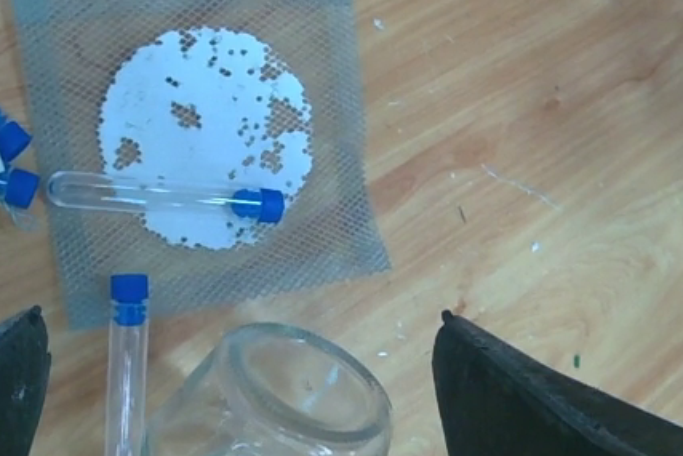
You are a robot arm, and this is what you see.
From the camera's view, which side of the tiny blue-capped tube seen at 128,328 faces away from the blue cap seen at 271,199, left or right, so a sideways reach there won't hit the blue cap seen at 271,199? left
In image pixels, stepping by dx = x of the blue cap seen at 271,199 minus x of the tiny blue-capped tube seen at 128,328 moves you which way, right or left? right
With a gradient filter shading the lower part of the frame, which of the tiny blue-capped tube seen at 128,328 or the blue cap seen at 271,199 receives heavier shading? the tiny blue-capped tube
